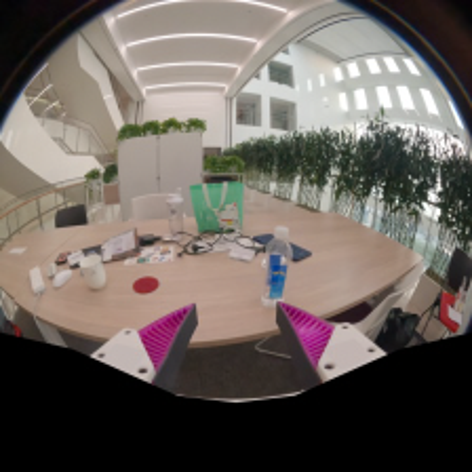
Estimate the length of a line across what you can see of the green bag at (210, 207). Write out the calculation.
Physical size ≈ 23.7 cm
Edge pixels: (194, 209), (240, 206)
Apparent size = sqrt((240 - 194)^2 + (209 - 206)^2) = 46 px
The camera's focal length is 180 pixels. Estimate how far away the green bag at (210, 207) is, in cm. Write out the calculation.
Distance = focal length * physical size / apparent size = 180 * 23.7 / 46 = 92.7 cm
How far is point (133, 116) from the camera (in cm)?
542.8
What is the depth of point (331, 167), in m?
2.654
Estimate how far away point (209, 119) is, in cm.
615.0
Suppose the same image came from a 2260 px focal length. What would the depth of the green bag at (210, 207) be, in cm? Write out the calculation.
Distance = focal length * physical size / apparent size = 2260 * 23.7 / 46 = 1164.4 cm
